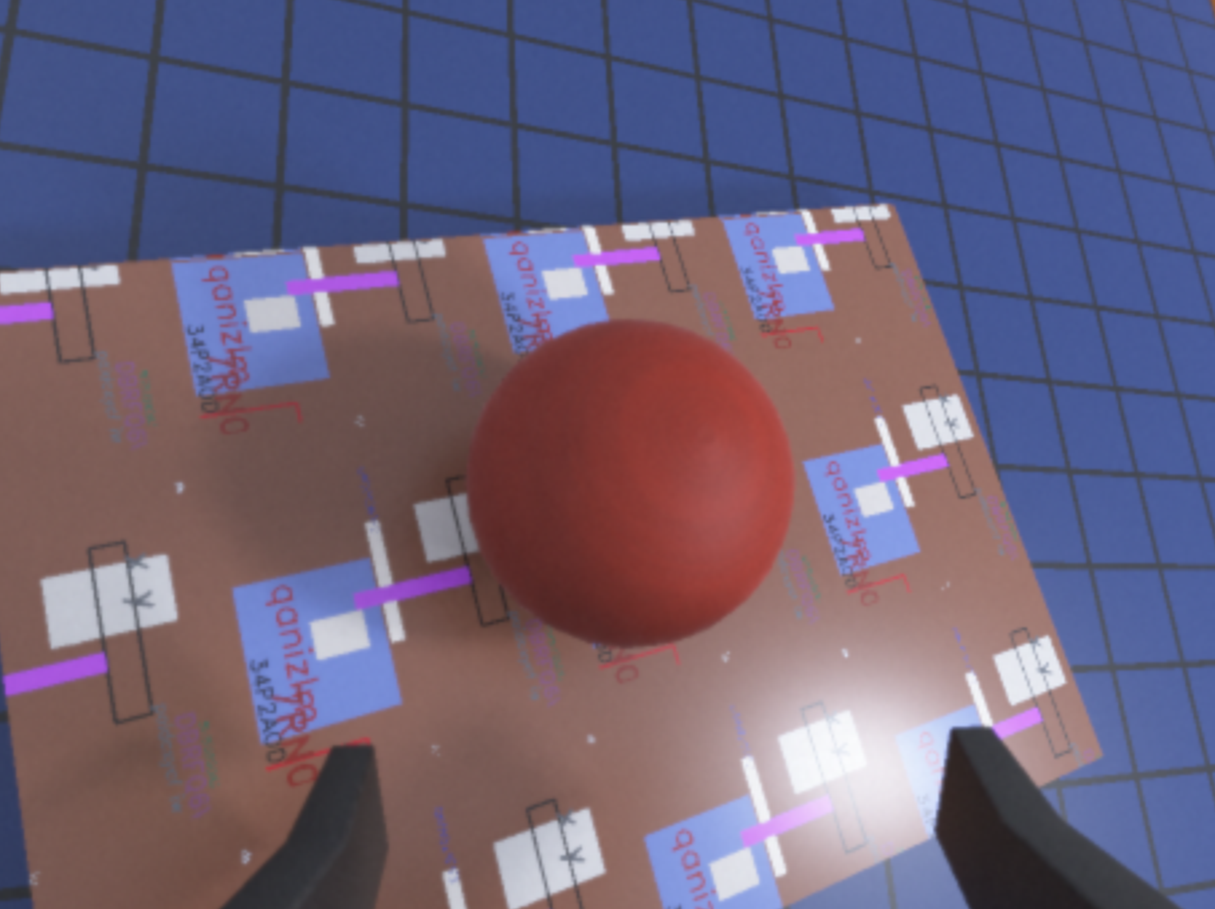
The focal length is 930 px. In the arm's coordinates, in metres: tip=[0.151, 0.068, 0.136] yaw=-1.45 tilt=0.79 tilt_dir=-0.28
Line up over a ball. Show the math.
Ball: pixel (628, 483)
Going straight down, the gripper lands at: (571, 780)
Error right in the picture ≈ -0.011 m, ignoring height (the point only appears right of the landing spot because of the viewpoint)
Error up in the picture ≈ 0.043 m
Picture right, in the arm's axes = (cos(yaw), sin(yaw)) = (cos(-1.45), sin(-1.45)) = (0.121, -0.993)
Picture up, in the arm's axes = (-sin(yaw), cos(yaw)) = (0.993, 0.121)
Move = error right × picture right + error up × picture up = -0.011 × (0.121, -0.993) + 0.043 × (0.993, 0.121) = (0.041, 0.016) m
Target = tip + move = (0.151, 0.068) + (0.041, 0.016) = (0.192, 0.084) m
Length of the move = √(0.041² + 0.016²) = 0.044 m
Lined up before the move (within 0.02 m)? 0.044 ≥ 0.02, so no
